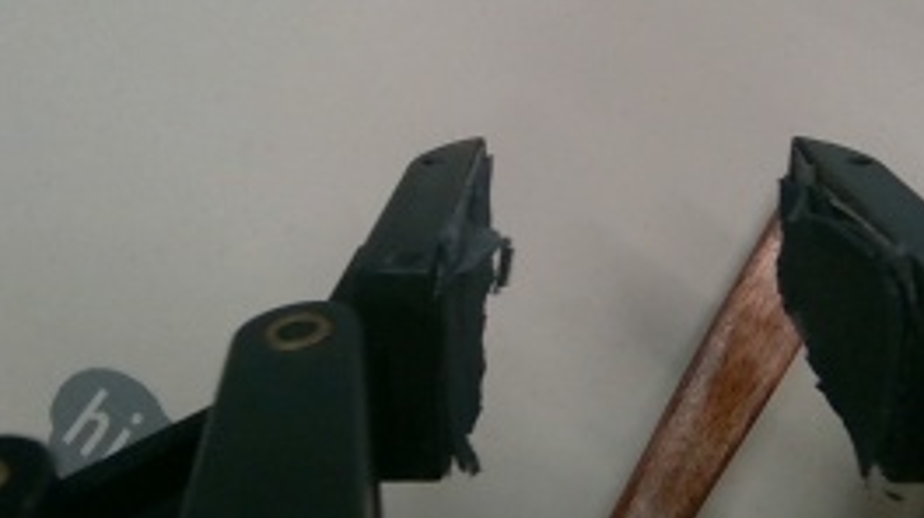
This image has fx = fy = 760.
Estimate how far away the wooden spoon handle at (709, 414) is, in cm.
12.8
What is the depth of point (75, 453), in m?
0.135
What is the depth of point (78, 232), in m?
0.154
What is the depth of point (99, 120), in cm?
16.5
